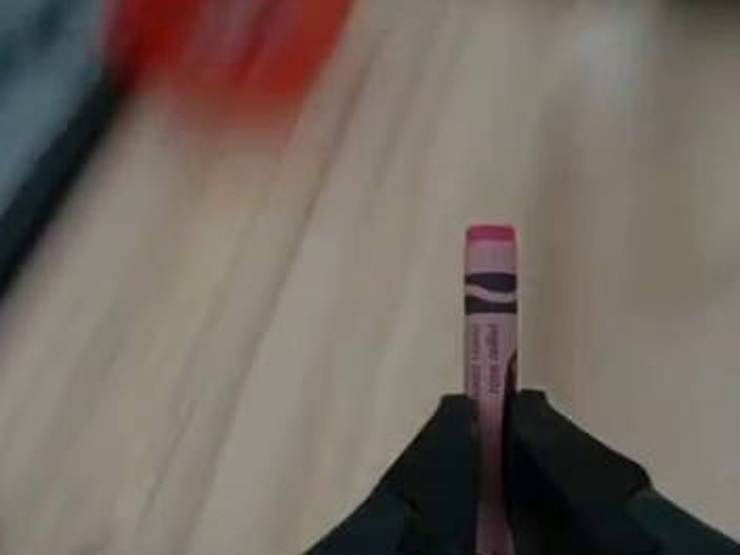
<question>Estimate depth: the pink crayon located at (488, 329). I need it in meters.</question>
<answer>Roughly 0.103 meters.</answer>
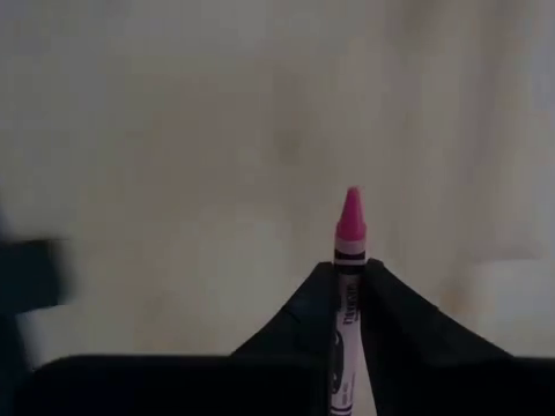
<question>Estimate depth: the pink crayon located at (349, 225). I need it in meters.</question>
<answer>Roughly 0.088 meters.</answer>
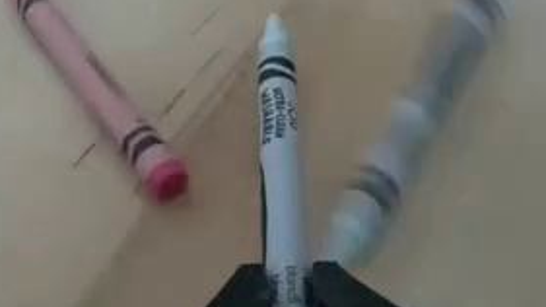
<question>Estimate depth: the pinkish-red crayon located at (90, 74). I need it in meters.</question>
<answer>Roughly 0.154 meters.</answer>
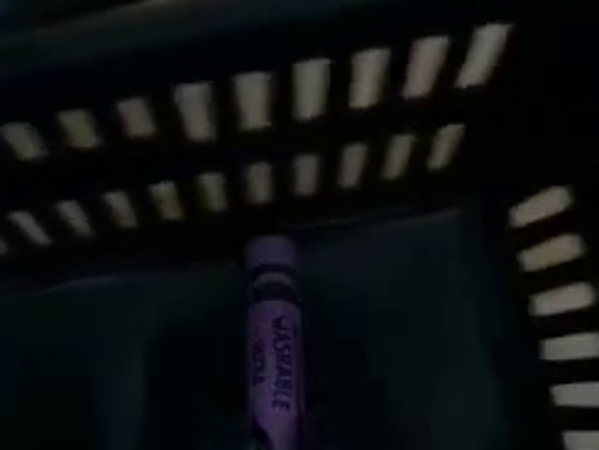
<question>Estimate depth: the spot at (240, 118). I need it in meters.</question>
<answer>Roughly 0.100 meters.</answer>
